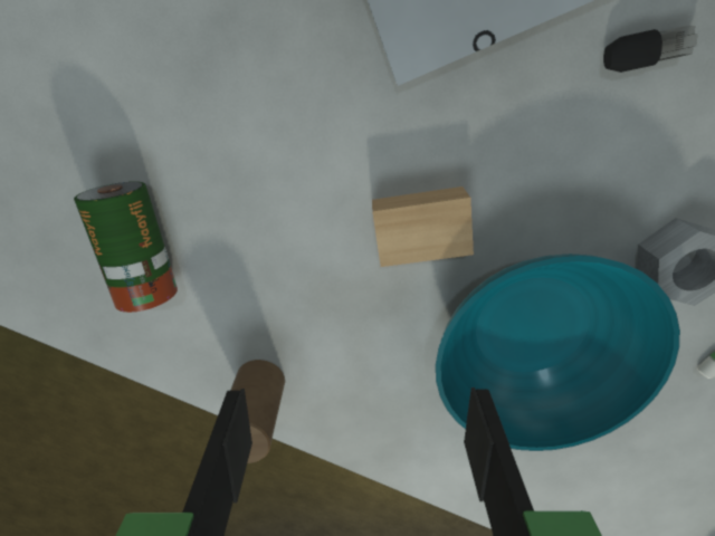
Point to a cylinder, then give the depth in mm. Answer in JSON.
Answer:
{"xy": [260, 402], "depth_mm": 259}

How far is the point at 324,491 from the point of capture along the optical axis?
1.407m

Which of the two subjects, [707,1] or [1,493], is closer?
[707,1]

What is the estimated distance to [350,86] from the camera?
0.221 metres

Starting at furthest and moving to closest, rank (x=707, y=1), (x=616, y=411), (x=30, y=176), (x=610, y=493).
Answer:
1. (x=610, y=493)
2. (x=616, y=411)
3. (x=30, y=176)
4. (x=707, y=1)

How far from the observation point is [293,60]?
0.710ft

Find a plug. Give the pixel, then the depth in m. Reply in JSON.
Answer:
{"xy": [648, 48], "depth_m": 0.201}

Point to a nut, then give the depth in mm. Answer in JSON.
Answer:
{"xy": [670, 250], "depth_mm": 235}

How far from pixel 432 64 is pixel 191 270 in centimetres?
17.0

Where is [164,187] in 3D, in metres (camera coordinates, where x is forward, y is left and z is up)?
(0.244, 0.102, 0.043)

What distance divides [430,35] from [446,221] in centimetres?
8.5

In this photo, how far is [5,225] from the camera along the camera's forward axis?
25.4 cm

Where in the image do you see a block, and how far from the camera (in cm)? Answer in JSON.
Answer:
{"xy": [423, 226], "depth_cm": 23.1}

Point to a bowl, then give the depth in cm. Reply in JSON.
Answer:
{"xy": [560, 348], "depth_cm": 28.1}

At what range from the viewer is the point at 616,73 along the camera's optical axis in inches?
8.55

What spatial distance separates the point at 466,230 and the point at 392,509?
4.713 feet

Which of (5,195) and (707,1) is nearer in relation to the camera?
(707,1)

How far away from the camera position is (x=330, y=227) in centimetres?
25.2

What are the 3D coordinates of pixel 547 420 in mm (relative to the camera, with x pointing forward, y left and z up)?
(278, -115, -92)

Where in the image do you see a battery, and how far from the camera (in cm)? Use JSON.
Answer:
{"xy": [127, 245], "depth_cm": 22.5}

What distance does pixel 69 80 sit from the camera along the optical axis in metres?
0.221

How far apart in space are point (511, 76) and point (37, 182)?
0.814 ft

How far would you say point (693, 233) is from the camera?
0.760 ft
